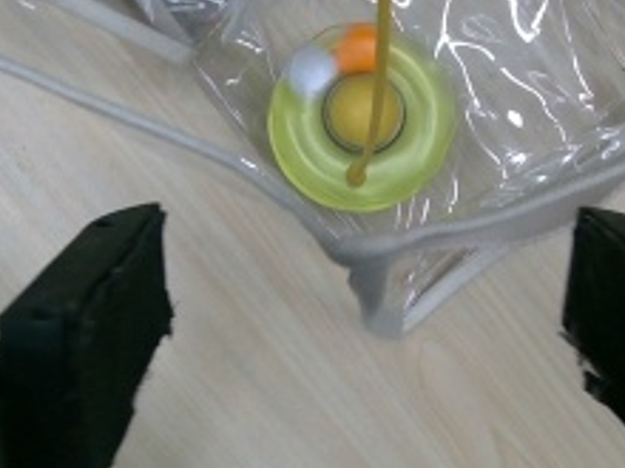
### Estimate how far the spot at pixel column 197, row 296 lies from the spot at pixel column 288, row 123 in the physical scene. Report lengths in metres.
0.112

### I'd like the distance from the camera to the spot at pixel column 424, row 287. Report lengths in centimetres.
34.5

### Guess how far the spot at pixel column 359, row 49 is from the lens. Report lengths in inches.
11.3

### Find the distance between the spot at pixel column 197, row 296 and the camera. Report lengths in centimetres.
33.8

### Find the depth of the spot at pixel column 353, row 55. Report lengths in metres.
0.288

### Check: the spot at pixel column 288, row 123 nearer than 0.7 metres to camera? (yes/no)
Yes.

